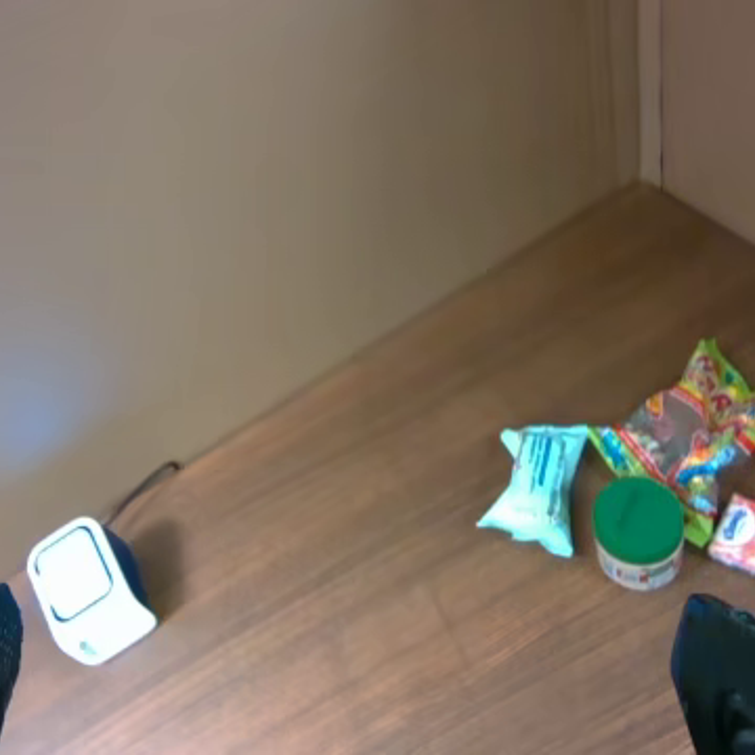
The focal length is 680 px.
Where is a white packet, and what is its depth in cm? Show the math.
Location: (531, 510)
Opposite edges: (525, 540), (537, 427)
Size in pixels = √((537 - 525)² + (540 - 427)²) = 114 px
True size ≈ 10.5 cm
Distance = focal length × true size / size in pixels = 680 × 10.5 / 114 = 62.6 cm
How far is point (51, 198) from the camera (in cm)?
56.5
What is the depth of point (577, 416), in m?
0.688
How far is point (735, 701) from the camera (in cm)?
8.0
